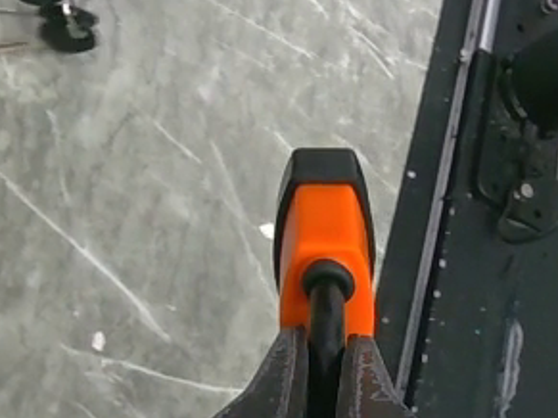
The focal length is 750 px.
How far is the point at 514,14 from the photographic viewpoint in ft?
1.81

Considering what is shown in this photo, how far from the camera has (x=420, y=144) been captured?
477 mm

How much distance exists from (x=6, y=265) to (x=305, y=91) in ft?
0.64

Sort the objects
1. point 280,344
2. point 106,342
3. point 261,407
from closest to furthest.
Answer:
point 261,407 < point 280,344 < point 106,342

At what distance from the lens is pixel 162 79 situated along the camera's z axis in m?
0.40

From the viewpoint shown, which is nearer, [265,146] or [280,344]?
[280,344]

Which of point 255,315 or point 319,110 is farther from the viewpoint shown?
point 319,110

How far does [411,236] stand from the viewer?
17.72 inches

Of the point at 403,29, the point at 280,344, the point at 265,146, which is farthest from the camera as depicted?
the point at 403,29

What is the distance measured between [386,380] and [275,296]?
0.916 ft

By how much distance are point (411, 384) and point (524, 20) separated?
0.30 meters

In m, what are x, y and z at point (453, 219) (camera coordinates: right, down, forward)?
(0.111, 0.007, 0.467)

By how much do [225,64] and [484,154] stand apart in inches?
7.15

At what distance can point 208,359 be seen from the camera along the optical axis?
1.189 feet

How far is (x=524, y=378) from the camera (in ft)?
1.48

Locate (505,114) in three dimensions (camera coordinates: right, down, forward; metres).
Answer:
(0.156, -0.065, 0.508)

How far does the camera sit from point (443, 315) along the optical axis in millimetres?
440

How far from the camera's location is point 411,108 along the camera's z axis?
1.578 ft

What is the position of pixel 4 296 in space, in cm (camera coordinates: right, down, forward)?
(-11.4, 3.7, 32.8)

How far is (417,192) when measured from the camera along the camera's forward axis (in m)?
0.46

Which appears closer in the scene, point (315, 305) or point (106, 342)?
point (315, 305)

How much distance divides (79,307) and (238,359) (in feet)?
0.26

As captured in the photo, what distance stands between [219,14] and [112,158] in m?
0.11
